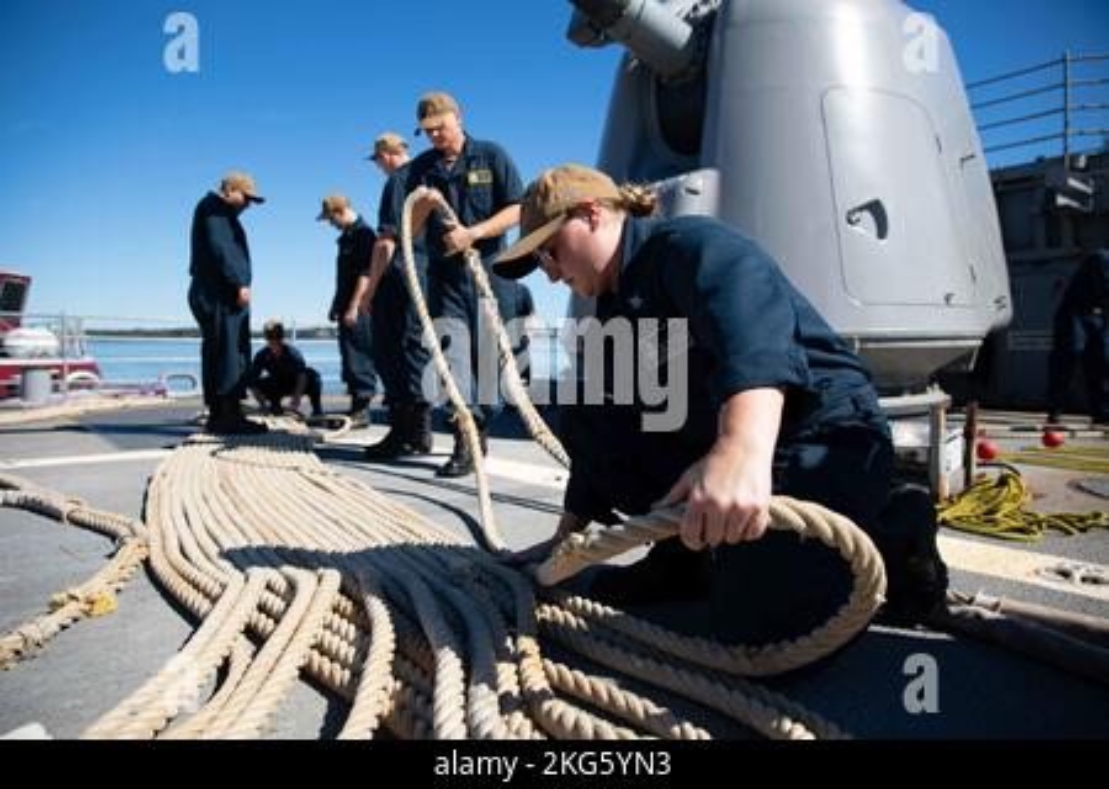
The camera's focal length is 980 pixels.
(1) Taking depth into account, what's the distance between the surface at 730,380 and the black boot at 910,558? Report lengths in m. Roughly is fine. Number only.
Solution: 0.6
(2) Taking depth into account, what's the distance between the surface at 1036,649 and the surface at 770,600? Report lengths in m. Roughly is fine. Number only.
Solution: 0.5
(3) Has the black boot at 910,558 got more than 3.2 m of space between it and the camera?
Solution: No.
(4) So how far away from us is the surface at 770,600 in this picture? Report lengths in m. Roughly is fine. Number only.
Solution: 1.7
